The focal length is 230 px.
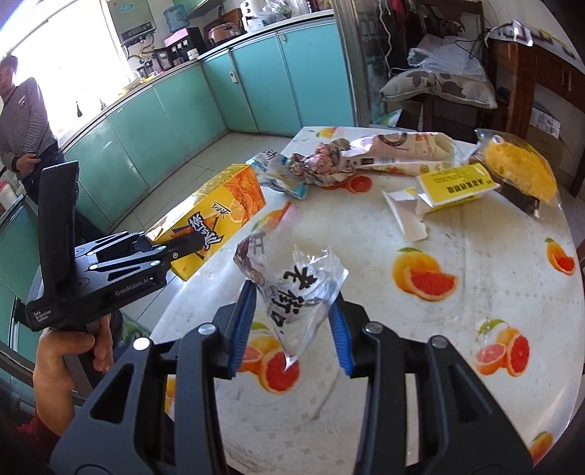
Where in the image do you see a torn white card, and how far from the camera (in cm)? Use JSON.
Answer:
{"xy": [406, 216], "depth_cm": 22.8}

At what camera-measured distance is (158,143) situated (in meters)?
1.390

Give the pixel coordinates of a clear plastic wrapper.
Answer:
[293, 285]

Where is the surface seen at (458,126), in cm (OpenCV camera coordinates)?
(103.0, -62.9, 99.3)

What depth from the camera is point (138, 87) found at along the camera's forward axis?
1.058 m

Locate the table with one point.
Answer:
[475,329]

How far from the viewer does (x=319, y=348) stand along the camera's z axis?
0.174m

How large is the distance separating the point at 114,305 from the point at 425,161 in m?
0.365

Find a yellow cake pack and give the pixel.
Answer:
[519,172]

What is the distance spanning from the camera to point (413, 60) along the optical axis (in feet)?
2.021

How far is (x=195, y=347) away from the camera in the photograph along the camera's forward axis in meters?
0.065

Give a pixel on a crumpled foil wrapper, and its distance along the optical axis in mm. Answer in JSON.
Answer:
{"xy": [322, 164], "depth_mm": 269}

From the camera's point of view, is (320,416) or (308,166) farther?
(308,166)

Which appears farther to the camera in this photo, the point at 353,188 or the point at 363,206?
the point at 353,188

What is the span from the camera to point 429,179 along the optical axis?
0.202m

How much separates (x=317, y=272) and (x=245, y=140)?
5.559 feet

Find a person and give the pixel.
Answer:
(22,121)

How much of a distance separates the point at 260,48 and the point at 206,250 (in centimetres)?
129.6

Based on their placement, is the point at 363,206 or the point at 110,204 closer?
the point at 363,206

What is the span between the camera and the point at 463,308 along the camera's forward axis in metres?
0.154

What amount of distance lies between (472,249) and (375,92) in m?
0.782

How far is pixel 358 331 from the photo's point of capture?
0.079 meters

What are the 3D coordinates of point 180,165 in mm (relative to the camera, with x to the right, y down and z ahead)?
(-892, -512, 1616)
